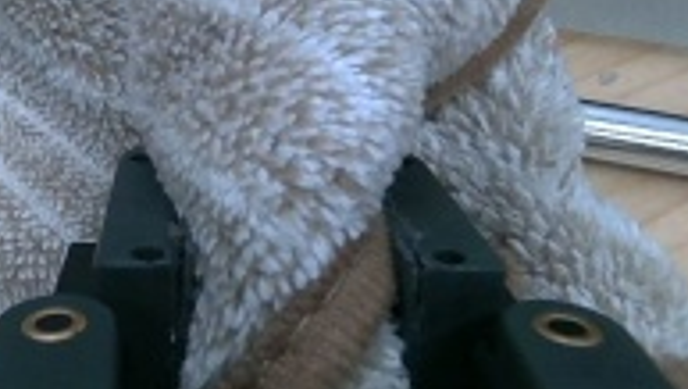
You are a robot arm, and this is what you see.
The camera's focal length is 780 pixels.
the towel at (x=272, y=37) range from camera: 8.3 cm
the point at (x=647, y=322) observed depth: 9.9 cm
d(the point at (x=486, y=66), the towel at (x=272, y=37)): 3.1 cm
depth reading for the point at (x=283, y=330): 7.7 cm
the point at (x=532, y=355) distance to camera: 7.1 cm
depth at the point at (x=486, y=66): 10.2 cm
